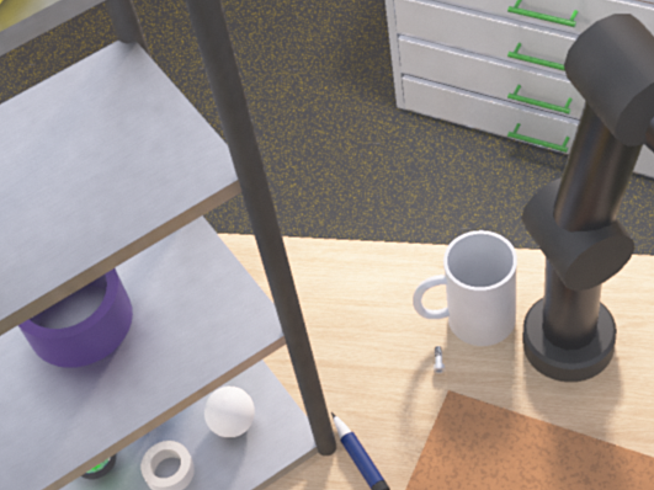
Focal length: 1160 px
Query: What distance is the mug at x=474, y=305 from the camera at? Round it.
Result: Maybe 117 centimetres.
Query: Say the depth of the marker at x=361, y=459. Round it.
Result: About 116 centimetres from the camera.
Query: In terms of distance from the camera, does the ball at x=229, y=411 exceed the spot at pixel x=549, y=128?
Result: no
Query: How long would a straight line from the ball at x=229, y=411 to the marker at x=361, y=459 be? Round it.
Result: 14 centimetres or so.
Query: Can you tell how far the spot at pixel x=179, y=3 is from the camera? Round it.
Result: It's roughly 273 centimetres from the lens.
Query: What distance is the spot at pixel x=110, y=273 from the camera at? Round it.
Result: Around 100 centimetres.
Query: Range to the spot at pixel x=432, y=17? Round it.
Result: Roughly 218 centimetres from the viewpoint.
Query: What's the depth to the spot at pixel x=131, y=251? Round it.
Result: It's 82 centimetres away.
